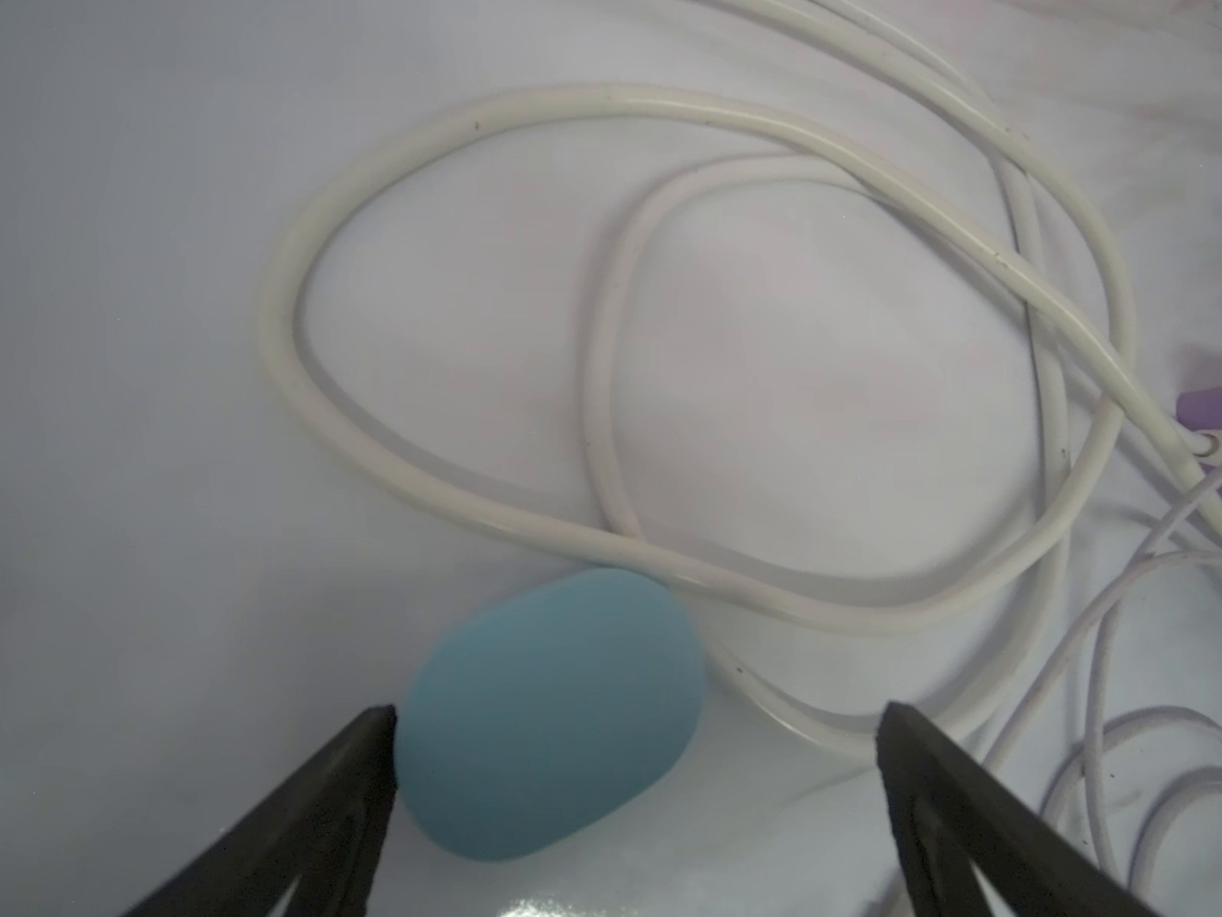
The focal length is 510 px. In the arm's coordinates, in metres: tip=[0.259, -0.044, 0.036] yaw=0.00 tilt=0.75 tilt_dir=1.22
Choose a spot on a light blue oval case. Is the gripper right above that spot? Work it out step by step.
Light blue oval case: at (550, 711)
Spot straight below the gripper: (643, 737)
Offset right in the picture ≈ -0.018 m
Offset up in the picture ≈ 0.006 m
Picture right, in the arm's axes = (cos(yaw), sin(yaw)) = (cos(0.00), sin(0.00)) = (1.000, 0.000)
Picture up, in the arm's axes = (-sin(yaw), cos(yaw)) = (0.000, 1.000)
Move = offset right × picture right + offset up × picture up = -0.018 × (1.000, 0.000) + 0.006 × (0.000, 1.000) = (-0.018, 0.006) m
Goal = tip + move = (0.259, -0.044) + (-0.018, 0.006) = (0.241, -0.038) m
Length of the move = √((-0.018)² + 0.006²) = 0.019 m
Lined up (within 0.02 m)? 0.019 < 0.02, so yes
